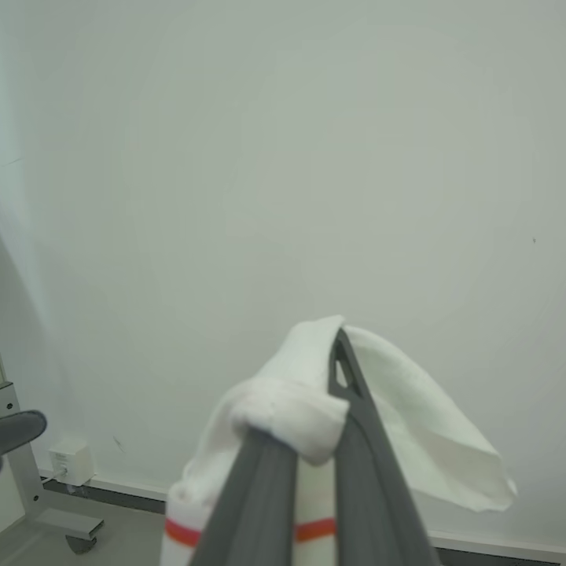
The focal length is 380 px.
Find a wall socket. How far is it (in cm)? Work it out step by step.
Position in the image: (69, 461)
Edge pixels: (67, 438), (76, 487)
Size in pixels = √((76 - 67)² + (487 - 438)²) = 50 px
Actual size ≈ 12.1 cm
Distance from the camera = focal length · actual size / size in pixels = 380 · 12.1 / 50 = 92.0 cm
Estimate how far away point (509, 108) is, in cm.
51.6
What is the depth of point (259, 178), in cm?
65.1
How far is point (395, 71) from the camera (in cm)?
54.7
